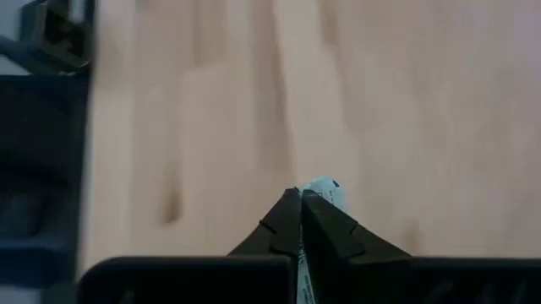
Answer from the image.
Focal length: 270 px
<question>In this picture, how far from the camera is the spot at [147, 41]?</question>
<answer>253 mm.</answer>
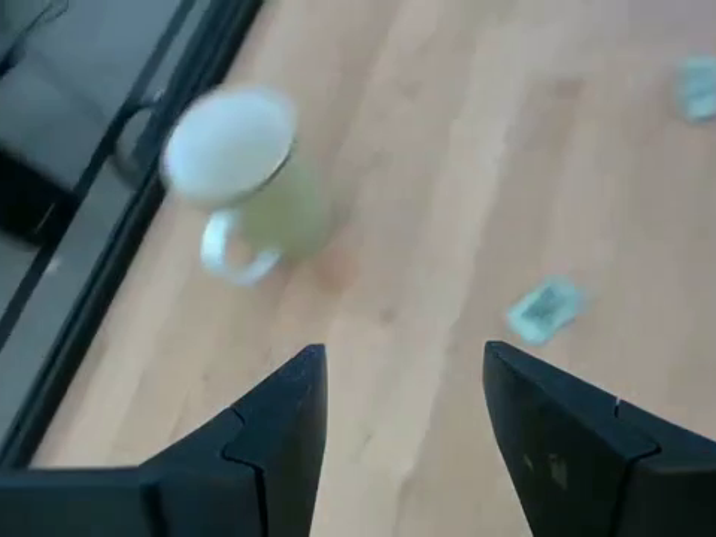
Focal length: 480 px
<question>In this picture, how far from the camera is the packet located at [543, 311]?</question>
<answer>355 mm.</answer>
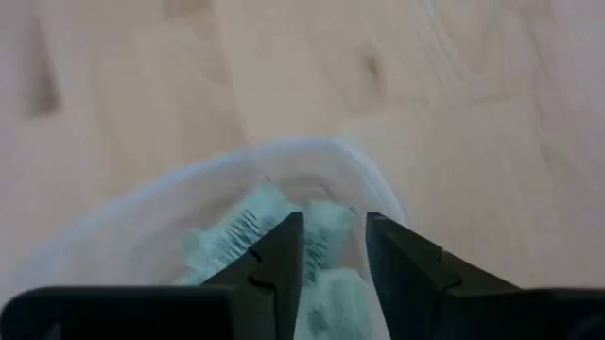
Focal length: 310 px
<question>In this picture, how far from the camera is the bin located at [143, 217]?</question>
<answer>157 mm.</answer>
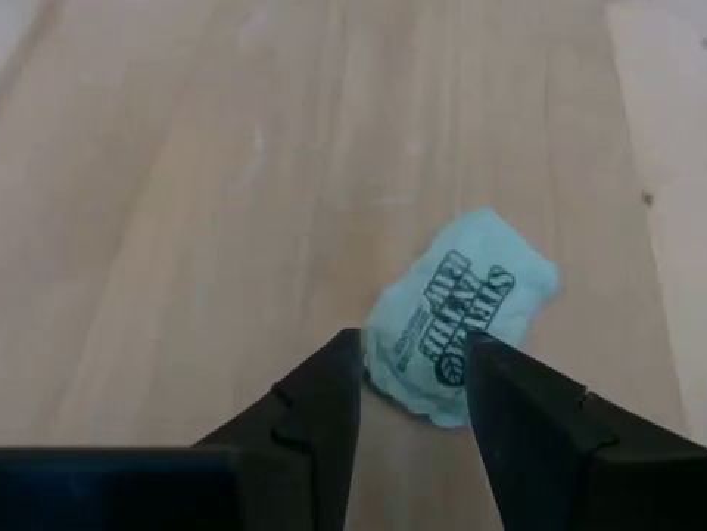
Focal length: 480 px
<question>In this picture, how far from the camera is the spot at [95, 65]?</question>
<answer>142 mm.</answer>
